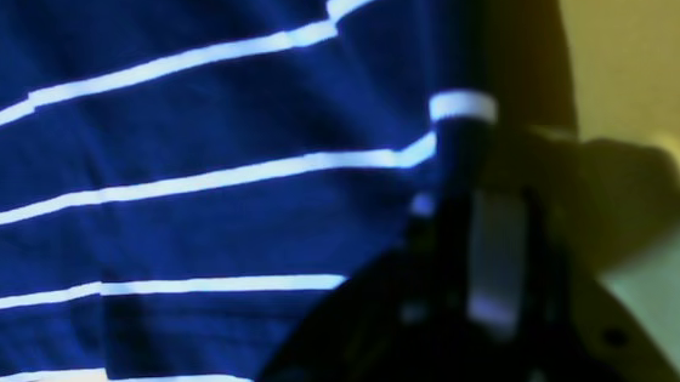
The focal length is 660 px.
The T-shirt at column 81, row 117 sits 19.1 centimetres from the camera.
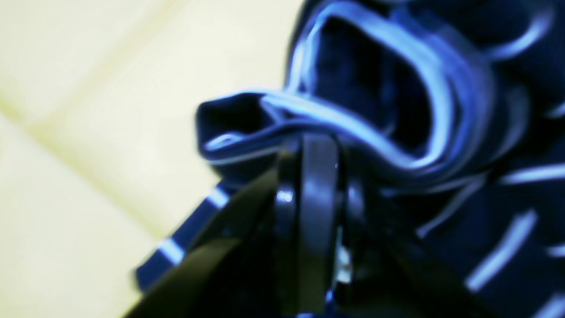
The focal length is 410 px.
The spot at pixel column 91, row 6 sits 22.9 centimetres from the camera.
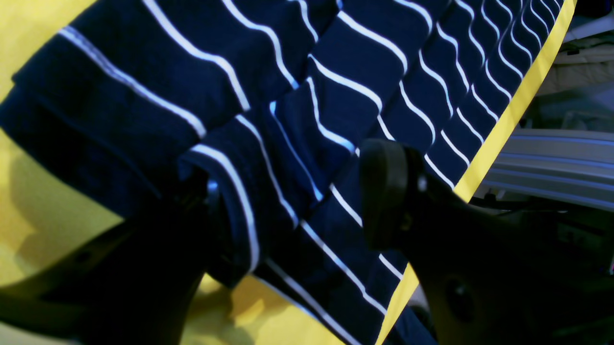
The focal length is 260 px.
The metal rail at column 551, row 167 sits 27.6 centimetres from the camera.
